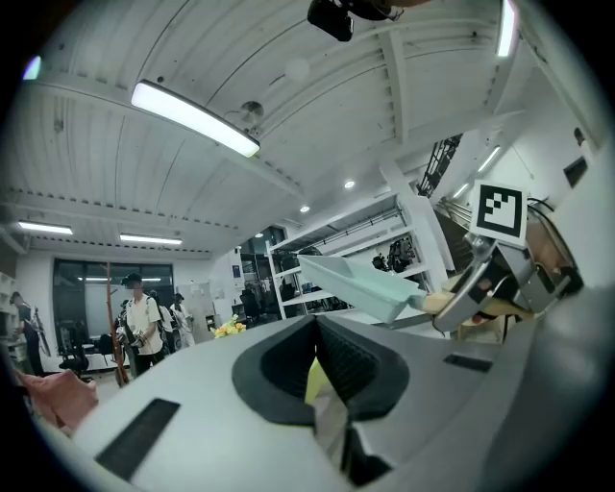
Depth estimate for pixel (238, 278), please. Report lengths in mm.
About 4961 mm from the camera.
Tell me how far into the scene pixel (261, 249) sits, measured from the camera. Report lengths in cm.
Around 691.0 cm.
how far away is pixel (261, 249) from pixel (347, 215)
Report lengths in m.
My estimate is 5.978 m.
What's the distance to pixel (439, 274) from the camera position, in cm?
143.0 cm from the camera.
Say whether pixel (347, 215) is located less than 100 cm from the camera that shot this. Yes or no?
no
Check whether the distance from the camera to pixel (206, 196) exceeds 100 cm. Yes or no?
yes
